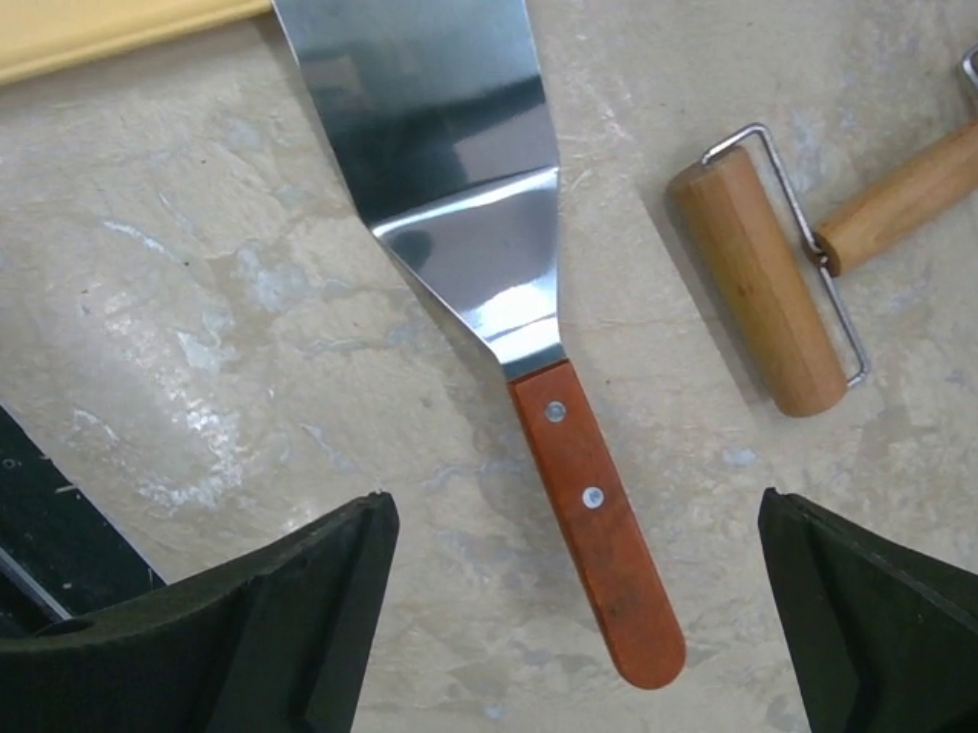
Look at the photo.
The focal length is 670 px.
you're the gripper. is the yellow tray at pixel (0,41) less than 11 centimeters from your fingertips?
Nope.
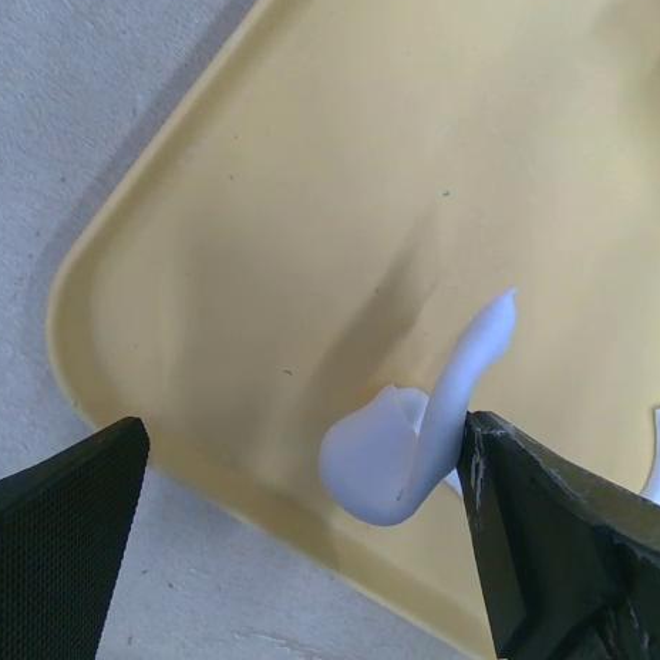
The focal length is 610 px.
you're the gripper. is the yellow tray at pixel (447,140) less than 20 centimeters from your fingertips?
Yep.
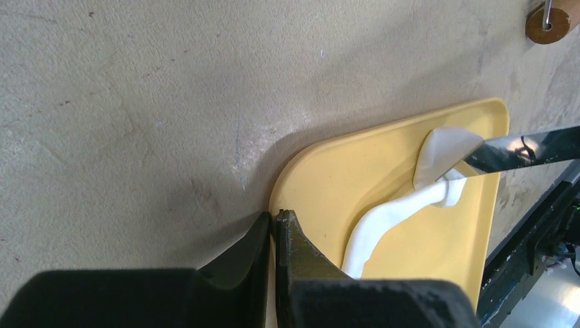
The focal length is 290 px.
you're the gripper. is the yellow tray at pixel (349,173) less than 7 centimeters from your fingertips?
Yep.
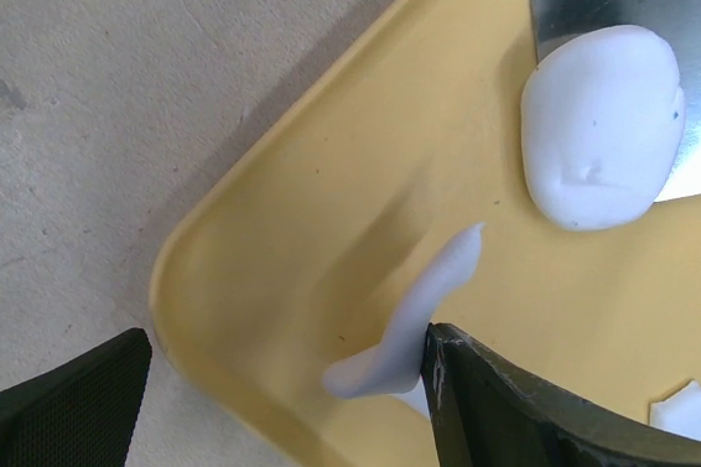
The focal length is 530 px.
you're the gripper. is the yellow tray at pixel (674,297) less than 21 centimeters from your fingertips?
Yep.
